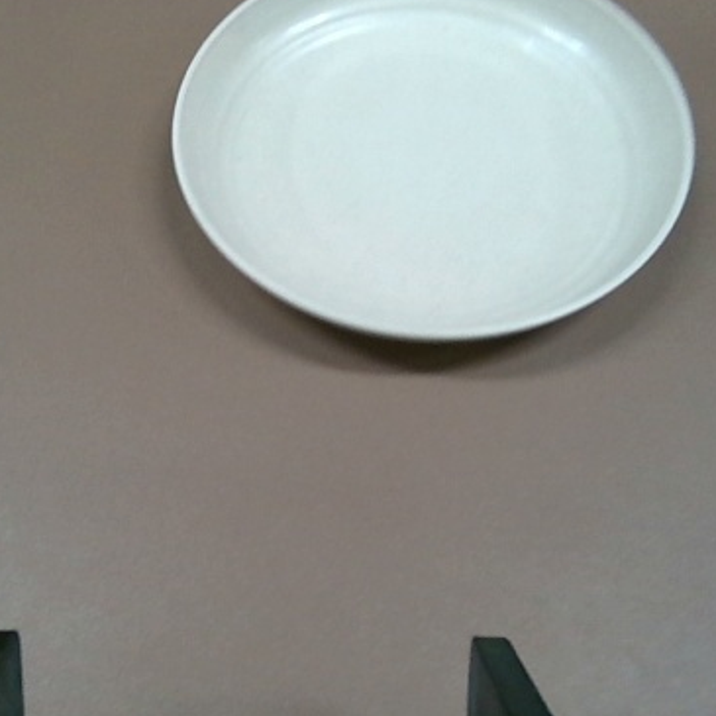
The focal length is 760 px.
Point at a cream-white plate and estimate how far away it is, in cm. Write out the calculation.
Position in the image: (434, 142)
Opposite edges: (173, 142), (693, 142)
Span in the image = 693 - 173 = 520 px
Real span ≈ 19.7 cm
Distance = focal length * real span / span in the image = 760 * 19.7 / 520 = 28.8 cm
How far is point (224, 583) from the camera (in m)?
0.247
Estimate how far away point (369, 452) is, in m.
0.264
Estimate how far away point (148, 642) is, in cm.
24.0
